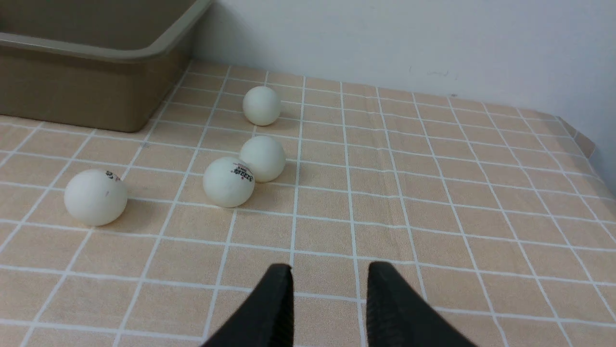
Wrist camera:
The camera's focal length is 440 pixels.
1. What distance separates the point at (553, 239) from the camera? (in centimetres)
The camera is 38.3 centimetres from the point at (553, 239).
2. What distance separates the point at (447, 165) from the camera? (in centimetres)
The camera is 45.5 centimetres from the point at (447, 165).
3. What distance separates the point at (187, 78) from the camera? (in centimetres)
The camera is 52.2 centimetres from the point at (187, 78).
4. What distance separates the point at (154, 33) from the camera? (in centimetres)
The camera is 52.9 centimetres from the point at (154, 33).
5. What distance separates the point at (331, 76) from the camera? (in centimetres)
The camera is 58.1 centimetres from the point at (331, 76).
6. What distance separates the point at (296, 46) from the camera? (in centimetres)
The camera is 55.8 centimetres from the point at (296, 46).
